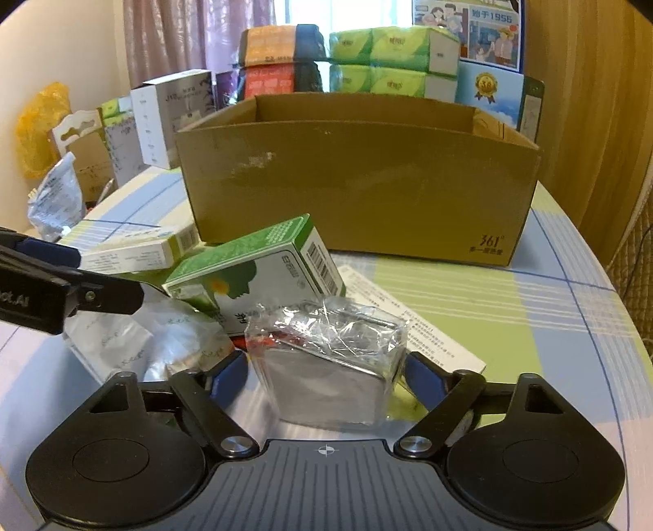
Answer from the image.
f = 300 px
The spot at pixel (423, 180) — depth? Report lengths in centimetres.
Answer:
23.4 cm
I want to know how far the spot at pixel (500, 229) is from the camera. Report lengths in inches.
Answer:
9.9 in
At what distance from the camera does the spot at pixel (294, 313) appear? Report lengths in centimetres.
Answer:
12.0 cm
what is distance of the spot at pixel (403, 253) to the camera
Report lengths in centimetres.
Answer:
28.7 cm
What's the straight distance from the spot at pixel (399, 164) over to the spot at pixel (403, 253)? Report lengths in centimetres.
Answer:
9.1 cm
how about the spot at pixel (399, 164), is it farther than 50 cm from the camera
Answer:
no
